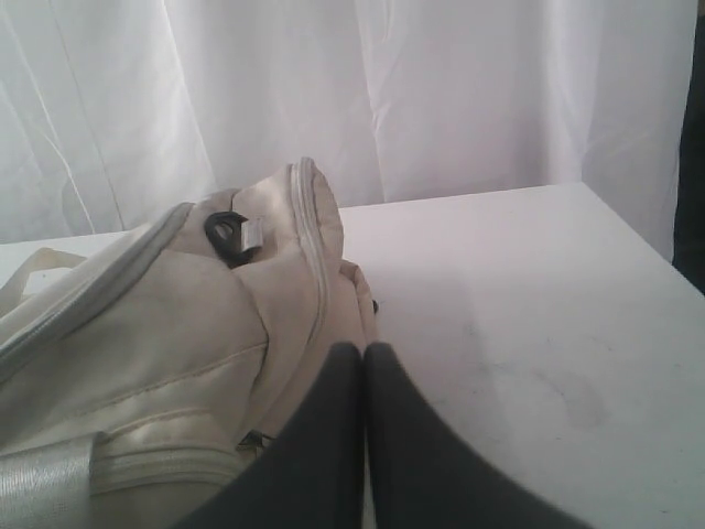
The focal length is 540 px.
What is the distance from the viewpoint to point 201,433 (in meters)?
0.202

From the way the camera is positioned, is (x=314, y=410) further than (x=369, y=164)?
No

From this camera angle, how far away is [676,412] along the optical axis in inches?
14.25

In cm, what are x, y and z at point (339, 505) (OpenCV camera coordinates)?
(-0.1, 3.0, 6.3)

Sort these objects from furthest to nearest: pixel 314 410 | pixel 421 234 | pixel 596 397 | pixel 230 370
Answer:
pixel 421 234 > pixel 596 397 > pixel 230 370 > pixel 314 410

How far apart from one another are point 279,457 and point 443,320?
1.385ft

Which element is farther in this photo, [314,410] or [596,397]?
[596,397]

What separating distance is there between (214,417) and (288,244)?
0.353ft

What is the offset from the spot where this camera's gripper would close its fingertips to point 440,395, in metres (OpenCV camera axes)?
(0.063, 0.080, 0.278)

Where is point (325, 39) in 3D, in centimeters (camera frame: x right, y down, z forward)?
(-3.3, -25.5, 69.2)

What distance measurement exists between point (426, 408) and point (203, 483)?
5.49 inches

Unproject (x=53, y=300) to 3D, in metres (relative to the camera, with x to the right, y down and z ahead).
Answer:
(-0.132, 0.027, 0.242)

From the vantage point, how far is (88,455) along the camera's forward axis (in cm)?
19.3

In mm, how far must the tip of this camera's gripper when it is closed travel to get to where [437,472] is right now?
51

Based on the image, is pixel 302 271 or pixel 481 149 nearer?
pixel 302 271

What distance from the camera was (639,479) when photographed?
1.041ft

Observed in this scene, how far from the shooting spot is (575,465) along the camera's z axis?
13.05 inches

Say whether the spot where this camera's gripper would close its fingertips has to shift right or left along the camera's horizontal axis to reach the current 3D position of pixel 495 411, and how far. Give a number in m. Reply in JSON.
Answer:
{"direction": "right", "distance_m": 0.098}

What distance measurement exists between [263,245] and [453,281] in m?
0.287

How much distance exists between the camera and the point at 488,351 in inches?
17.31

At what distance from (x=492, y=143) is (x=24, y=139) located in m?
0.653

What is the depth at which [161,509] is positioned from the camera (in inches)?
7.63

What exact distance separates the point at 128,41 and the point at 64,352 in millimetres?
576

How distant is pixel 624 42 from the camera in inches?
26.54

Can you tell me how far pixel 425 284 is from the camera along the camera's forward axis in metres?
0.548

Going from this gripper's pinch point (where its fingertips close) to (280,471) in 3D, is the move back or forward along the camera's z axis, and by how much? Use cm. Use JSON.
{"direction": "back", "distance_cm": 4.8}

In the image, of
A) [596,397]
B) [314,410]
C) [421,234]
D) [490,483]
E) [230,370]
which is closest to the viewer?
[490,483]
